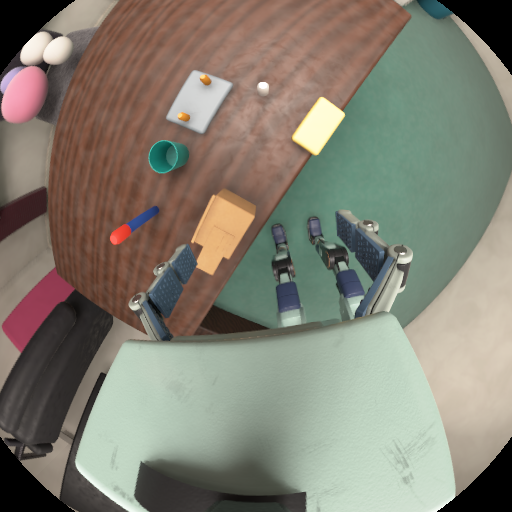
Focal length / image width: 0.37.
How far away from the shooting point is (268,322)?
1.76m

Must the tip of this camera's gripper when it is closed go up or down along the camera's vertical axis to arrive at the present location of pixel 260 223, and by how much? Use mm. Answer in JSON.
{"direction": "up", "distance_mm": 65}

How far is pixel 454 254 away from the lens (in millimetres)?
1268

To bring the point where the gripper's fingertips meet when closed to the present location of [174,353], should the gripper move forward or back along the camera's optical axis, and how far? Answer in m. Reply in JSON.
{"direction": "back", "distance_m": 0.123}

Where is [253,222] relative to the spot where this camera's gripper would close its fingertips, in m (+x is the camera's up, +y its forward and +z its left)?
(0.068, 0.295, 0.011)

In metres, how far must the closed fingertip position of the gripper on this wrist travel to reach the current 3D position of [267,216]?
0.30

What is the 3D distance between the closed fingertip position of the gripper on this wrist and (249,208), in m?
0.24

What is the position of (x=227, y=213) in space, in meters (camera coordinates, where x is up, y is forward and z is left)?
(0.085, 0.370, 0.057)

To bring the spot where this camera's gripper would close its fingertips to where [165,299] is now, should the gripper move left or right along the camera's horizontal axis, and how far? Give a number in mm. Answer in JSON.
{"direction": "left", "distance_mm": 71}

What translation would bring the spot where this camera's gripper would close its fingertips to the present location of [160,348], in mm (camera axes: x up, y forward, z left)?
(-45, -120, 35)

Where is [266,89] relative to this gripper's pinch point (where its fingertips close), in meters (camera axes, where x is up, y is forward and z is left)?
(0.314, 0.101, -0.016)

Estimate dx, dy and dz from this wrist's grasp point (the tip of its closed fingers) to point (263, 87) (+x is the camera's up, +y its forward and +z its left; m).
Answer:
(0.313, 0.095, -0.009)

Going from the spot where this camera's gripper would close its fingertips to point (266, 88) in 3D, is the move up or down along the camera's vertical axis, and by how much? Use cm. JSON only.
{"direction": "up", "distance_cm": 31.4}

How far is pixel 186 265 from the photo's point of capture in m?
0.16

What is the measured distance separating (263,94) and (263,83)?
34mm

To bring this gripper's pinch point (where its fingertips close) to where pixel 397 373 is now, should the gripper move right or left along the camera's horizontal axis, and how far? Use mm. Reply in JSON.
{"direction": "right", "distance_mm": 25}

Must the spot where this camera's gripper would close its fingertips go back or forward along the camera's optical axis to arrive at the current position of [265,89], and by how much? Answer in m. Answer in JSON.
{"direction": "forward", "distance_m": 0.100}

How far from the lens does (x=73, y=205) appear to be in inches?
17.12

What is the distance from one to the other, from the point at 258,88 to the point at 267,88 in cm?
1.8

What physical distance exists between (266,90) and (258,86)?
0.02 m
